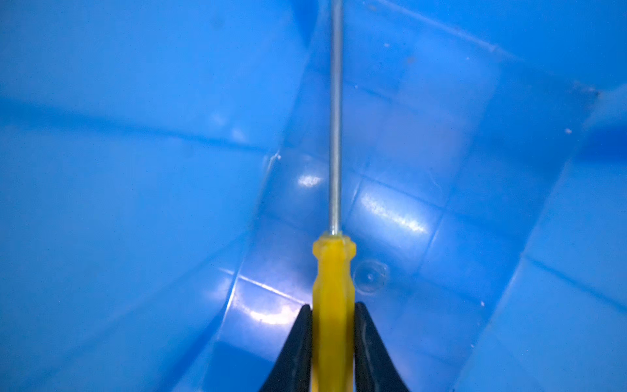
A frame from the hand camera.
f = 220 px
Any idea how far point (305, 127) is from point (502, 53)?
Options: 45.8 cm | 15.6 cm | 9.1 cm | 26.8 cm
9.1 cm
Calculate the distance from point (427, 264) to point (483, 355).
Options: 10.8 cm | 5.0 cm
5.0 cm
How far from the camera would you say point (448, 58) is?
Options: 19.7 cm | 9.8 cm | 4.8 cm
9.8 cm
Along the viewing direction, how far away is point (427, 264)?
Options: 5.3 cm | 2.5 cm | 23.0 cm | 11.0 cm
11.0 cm
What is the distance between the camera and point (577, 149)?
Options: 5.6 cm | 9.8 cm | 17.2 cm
9.8 cm
